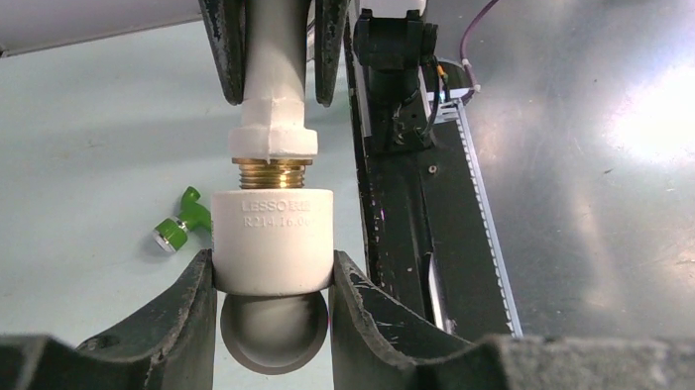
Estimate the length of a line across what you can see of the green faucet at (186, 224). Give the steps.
Actual size: about 6.9 cm
Endpoints: (165, 251), (201, 206)
Size in pixels = sqrt((201 - 165)^2 + (251 - 206)^2) = 58 px
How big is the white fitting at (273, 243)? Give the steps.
Actual size: about 3.4 cm
Endpoints: (213, 243), (332, 243)
Size in pixels = 332 - 213 = 119 px
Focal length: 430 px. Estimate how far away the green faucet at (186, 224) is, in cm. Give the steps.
Distance from the camera = focal length * actual size / size in pixels = 430 * 6.9 / 58 = 51.2 cm
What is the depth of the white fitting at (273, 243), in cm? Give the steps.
Distance from the camera = focal length * actual size / size in pixels = 430 * 3.4 / 119 = 12.3 cm
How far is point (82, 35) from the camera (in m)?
0.85
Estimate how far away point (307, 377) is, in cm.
43.7
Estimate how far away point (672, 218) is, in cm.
43.5
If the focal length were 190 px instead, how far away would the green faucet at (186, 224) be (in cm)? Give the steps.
Distance from the camera = focal length * actual size / size in pixels = 190 * 6.9 / 58 = 22.6 cm
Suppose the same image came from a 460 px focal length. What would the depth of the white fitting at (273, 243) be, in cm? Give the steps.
Distance from the camera = focal length * actual size / size in pixels = 460 * 3.4 / 119 = 13.1 cm
